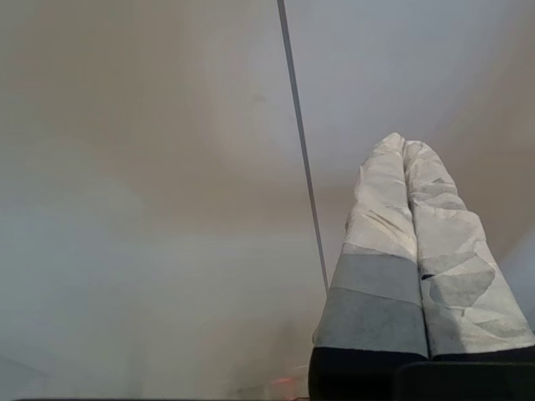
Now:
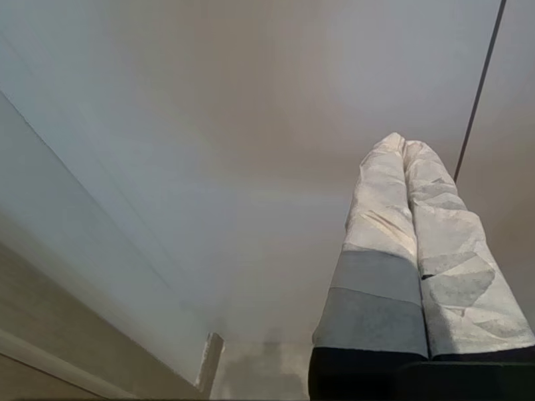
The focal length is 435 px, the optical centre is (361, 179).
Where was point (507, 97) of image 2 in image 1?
[326, 129]
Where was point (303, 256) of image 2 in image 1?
[180, 312]
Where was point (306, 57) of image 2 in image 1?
[69, 125]
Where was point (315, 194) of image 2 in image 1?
[160, 255]
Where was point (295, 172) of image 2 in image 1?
[124, 239]
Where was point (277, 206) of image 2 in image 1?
[123, 273]
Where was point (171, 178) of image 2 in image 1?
out of view
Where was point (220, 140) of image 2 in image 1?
[12, 224]
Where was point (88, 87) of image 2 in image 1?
out of view
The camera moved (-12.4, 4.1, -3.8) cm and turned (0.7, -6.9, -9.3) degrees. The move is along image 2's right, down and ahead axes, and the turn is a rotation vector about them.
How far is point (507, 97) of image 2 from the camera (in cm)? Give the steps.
Same point in image 1: (326, 129)
Lens distortion: small
With the camera's turn undone = (326, 129) rotated by (-0.7, 6.9, 9.3) degrees = (386, 134)
Disparity in x = 386 - 507 = -121 px
Pixels from centre = 386 - 361 = 25 px
Depth = (focal length × move right - pixels from centre × move ahead) / disparity = (435 × (-12.4) - 25 × (-3.8)) / (-121) = (-5394 - (-95)) / (-121) = -5299 / (-121) = 43.8 cm
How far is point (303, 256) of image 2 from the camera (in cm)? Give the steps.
Same point in image 1: (180, 312)
Lens distortion: small
With the camera's turn undone = (180, 312) rotated by (-0.7, 6.9, 9.3) degrees = (220, 286)
Disparity in x = 220 - 303 = -83 px
Pixels from centre = 220 - 361 = -141 px
Depth = (focal length × move right - pixels from centre × move ahead) / disparity = (435 × (-12.4) - (-141) × (-3.8)) / (-83) = (-5394 - 535.8) / (-83) = -5929.8 / (-83) = 71.4 cm
